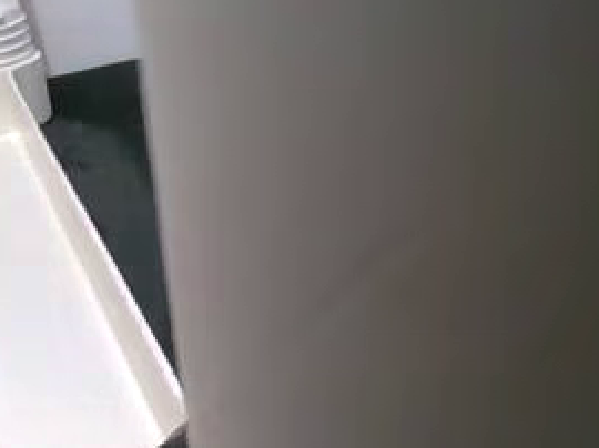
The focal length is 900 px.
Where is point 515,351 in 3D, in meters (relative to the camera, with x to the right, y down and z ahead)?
(0.012, 0.007, 0.048)

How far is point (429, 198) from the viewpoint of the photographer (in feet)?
0.155

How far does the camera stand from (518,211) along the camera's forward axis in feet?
0.151

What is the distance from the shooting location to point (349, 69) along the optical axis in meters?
0.047

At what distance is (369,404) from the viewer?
0.052 metres

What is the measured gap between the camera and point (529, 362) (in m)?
0.048

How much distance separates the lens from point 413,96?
46 millimetres

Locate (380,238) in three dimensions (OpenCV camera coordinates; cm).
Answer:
(0.4, 0.1, 4.9)

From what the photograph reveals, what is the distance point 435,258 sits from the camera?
0.157 feet

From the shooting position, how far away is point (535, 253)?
0.046 m

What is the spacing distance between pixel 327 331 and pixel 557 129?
0.057 ft

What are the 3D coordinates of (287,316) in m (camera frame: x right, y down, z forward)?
(-0.001, 0.006, 0.054)

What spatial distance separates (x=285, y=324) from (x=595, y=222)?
19 millimetres

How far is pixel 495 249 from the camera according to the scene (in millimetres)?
47
